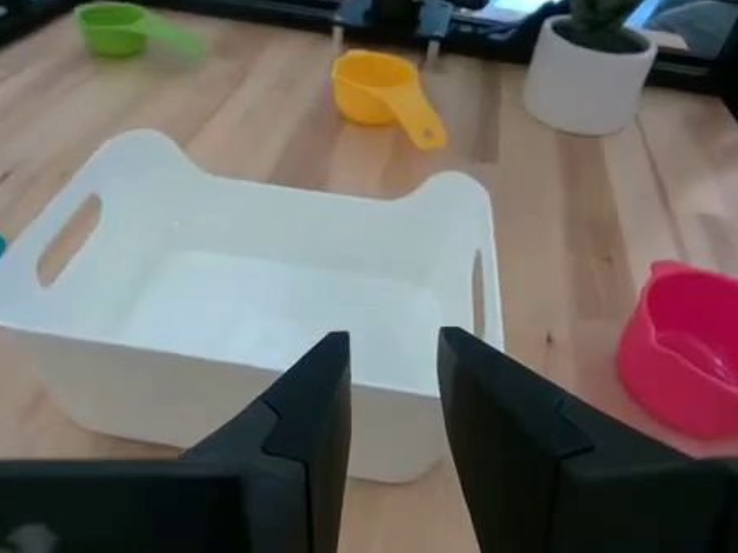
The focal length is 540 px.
Input: Pick true or false: the red cup at (713, 393) is to the right of the yellow plastic cup at (380, 97).
A: false B: true
Output: B: true
Input: Camera's-eye view: which sideways move, right or left, would risk hitting the red cup at (713, 393)?
A: right B: left
Output: A: right
